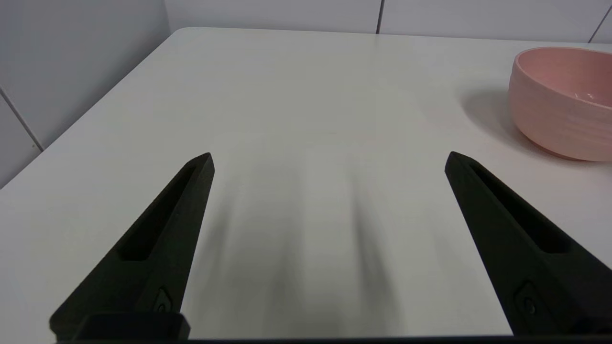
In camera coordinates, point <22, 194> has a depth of 24.8 cm.
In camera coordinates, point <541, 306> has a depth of 7.8 cm.
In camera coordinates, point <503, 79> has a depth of 43.5 cm.
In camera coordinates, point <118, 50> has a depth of 43.7 cm.
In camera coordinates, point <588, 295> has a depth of 6.9 cm.
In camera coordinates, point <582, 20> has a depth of 56.0 cm.
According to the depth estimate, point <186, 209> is 10.3 cm from the camera.
